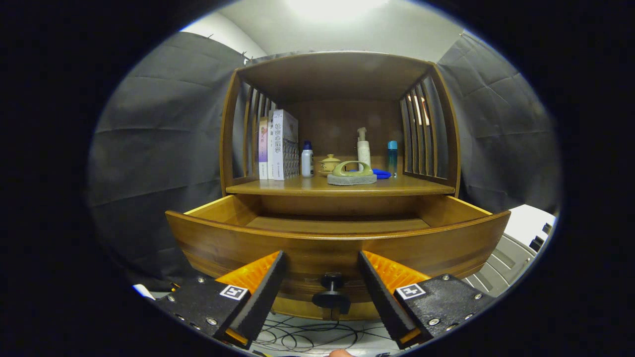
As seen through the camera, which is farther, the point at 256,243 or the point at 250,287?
the point at 256,243

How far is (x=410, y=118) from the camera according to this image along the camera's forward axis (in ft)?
1.562

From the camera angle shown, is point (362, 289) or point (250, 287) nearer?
point (250, 287)

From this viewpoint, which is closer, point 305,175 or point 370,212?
point 370,212

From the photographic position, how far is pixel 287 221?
0.415 metres

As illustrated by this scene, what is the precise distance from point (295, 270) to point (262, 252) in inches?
1.55

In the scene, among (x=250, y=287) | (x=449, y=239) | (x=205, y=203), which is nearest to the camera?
(x=250, y=287)

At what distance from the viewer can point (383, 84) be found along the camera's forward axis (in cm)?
41.6

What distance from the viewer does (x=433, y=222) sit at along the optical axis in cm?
33.2

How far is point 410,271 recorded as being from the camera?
89 mm

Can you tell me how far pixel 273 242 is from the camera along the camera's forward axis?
0.457 feet

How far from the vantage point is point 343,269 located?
0.137 meters

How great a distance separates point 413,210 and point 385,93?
49.8cm

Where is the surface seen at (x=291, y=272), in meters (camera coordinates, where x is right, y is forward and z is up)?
(-0.032, 0.142, -0.104)

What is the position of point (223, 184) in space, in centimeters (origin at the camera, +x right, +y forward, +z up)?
(-23.0, 32.7, 0.2)

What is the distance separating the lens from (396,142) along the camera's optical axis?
0.511m

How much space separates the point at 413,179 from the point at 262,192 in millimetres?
413

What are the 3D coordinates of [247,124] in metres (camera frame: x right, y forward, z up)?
(-0.220, 0.407, 0.202)

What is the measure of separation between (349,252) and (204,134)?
40.27 inches

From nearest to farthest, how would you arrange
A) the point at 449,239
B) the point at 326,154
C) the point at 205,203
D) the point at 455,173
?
the point at 449,239 < the point at 455,173 < the point at 326,154 < the point at 205,203

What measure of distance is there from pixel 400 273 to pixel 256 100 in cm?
58.9

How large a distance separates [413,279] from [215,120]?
1.166 metres

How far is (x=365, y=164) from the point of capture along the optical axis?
407mm
